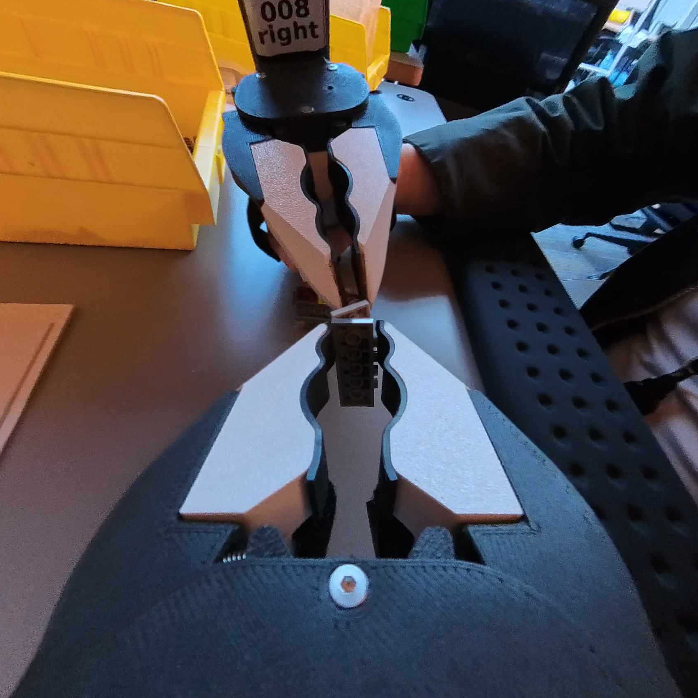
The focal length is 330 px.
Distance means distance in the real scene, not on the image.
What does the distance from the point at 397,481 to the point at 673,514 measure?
0.643 feet

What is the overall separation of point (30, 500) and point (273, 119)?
0.680 feet

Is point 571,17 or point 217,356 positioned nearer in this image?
point 217,356

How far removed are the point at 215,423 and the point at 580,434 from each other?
200mm

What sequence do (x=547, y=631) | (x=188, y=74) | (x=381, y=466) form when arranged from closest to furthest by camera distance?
1. (x=547, y=631)
2. (x=381, y=466)
3. (x=188, y=74)

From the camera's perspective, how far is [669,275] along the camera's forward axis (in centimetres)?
28.9

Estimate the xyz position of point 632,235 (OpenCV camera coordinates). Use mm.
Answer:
(1717, -678, 1966)

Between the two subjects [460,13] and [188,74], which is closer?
[188,74]

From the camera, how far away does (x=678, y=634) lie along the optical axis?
132 mm

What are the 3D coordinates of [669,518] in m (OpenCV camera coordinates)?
(0.166, 0.089, 0.163)

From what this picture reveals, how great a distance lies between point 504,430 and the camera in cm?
8.0

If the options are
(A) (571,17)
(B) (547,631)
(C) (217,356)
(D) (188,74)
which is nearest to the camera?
(B) (547,631)

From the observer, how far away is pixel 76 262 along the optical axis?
231 millimetres

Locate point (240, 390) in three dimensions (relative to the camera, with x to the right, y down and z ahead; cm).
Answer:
(-3.1, 1.2, 9.6)

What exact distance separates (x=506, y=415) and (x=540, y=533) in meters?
0.154

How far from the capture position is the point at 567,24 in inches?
31.52

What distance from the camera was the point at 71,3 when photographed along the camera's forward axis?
283 millimetres

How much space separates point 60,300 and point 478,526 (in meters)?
0.258

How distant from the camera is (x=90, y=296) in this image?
21.6 centimetres

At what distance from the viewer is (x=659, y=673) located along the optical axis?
42 mm

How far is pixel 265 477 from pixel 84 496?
0.130m

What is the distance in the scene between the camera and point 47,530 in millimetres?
137

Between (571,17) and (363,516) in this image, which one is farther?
(571,17)
